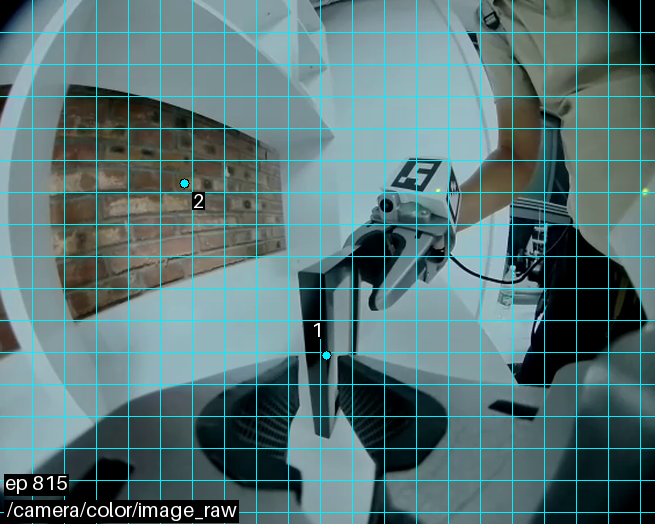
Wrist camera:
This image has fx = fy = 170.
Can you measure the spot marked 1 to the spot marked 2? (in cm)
55.2
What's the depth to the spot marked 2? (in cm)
38.0
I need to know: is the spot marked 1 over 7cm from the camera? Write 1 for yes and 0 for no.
1
